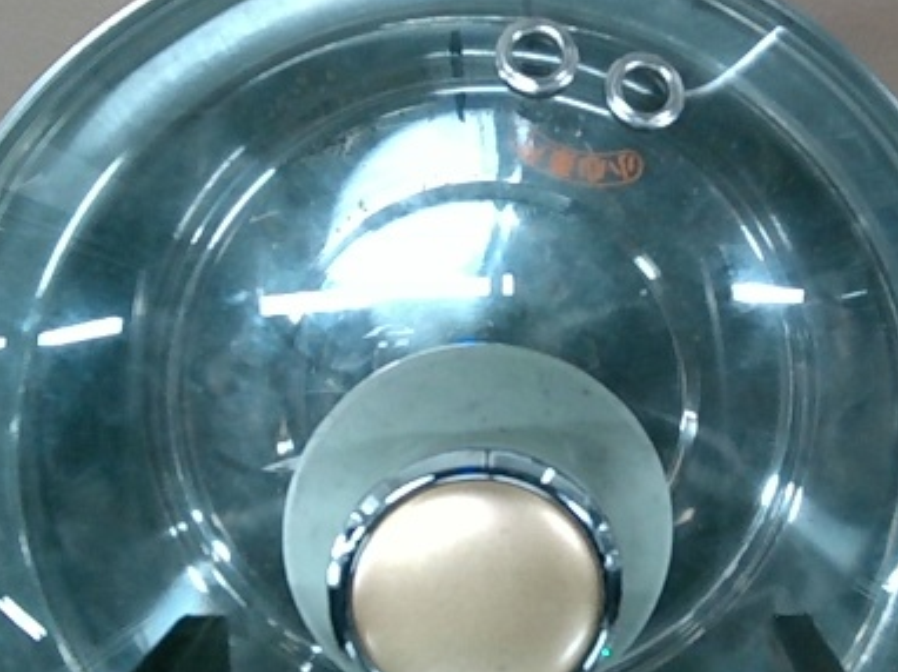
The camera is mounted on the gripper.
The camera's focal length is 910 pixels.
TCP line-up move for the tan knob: Left: 0.1 cm / up: 2.0 cm.
